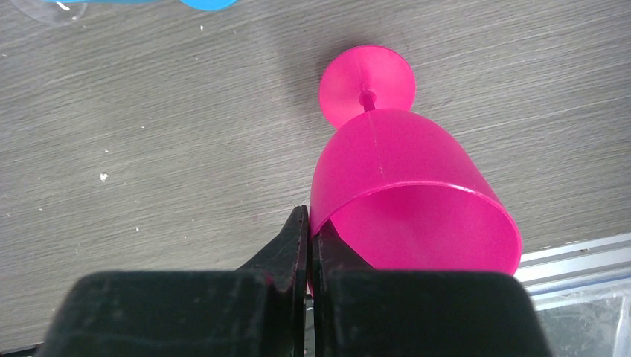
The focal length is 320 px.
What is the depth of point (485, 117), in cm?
28.7
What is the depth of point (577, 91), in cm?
27.8
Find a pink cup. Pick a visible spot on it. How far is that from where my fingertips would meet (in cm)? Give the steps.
Where the fingertips would meet: at (310, 216), depth ≈ 14.9 cm
Pink cup: at (404, 196), depth ≈ 16.6 cm
Ahead = object depth - fingertip depth = 16.6 - 14.9 = 1.7 cm
Right of the fingertips ≈ 4.8 cm
Down from the fingertips ≈ -0.8 cm
Distance = sqrt(ahead^2 + right^2 + down^2) = sqrt(1.7^2 + 4.8^2 + (-0.8)^2) = 5.2 cm
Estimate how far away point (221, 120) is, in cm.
28.5
